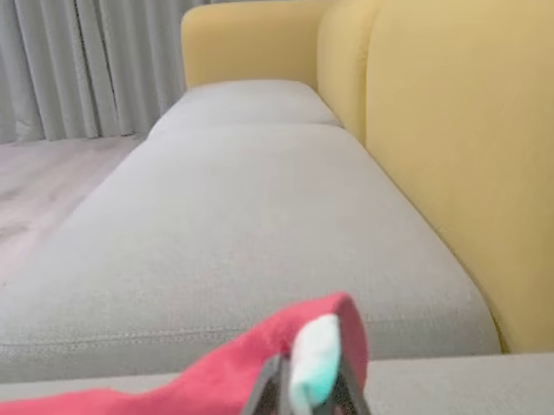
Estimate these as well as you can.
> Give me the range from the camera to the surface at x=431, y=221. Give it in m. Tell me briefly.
0.89m from the camera.
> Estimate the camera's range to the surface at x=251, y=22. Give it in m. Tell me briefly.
Approximately 2.74m.
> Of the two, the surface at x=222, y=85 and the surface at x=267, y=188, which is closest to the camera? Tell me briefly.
It's the surface at x=267, y=188.
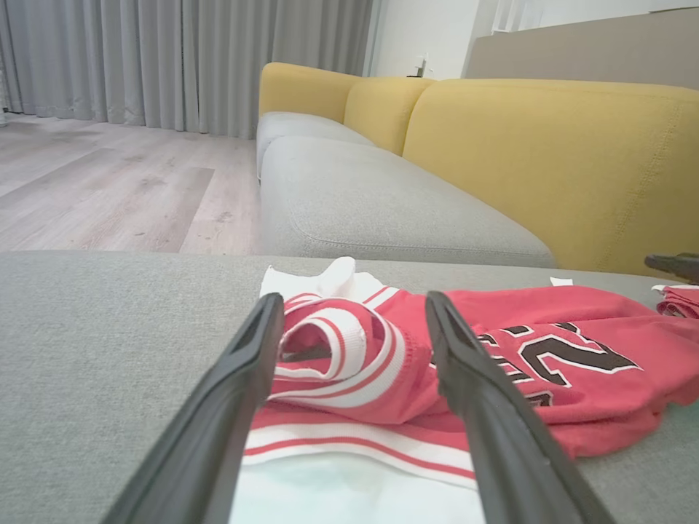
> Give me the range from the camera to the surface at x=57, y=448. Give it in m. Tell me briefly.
0.17m from the camera.
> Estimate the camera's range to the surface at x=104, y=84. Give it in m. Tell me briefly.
Approximately 3.01m.
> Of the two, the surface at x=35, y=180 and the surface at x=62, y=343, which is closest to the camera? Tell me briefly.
It's the surface at x=62, y=343.
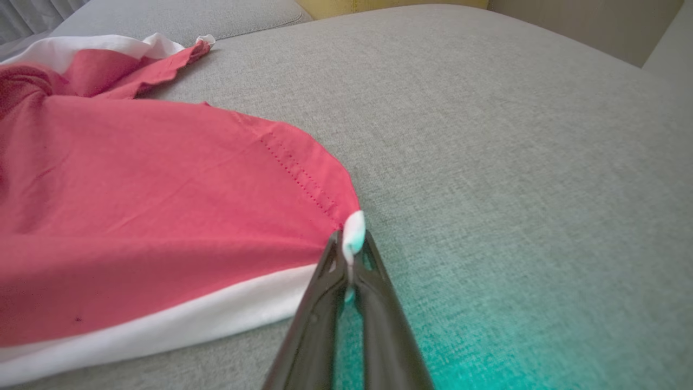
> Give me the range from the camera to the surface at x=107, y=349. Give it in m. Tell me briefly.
0.08m from the camera.
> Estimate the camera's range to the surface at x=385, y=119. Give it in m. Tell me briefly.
Approximately 0.14m.
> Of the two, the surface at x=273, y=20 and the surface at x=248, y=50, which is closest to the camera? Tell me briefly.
It's the surface at x=248, y=50.
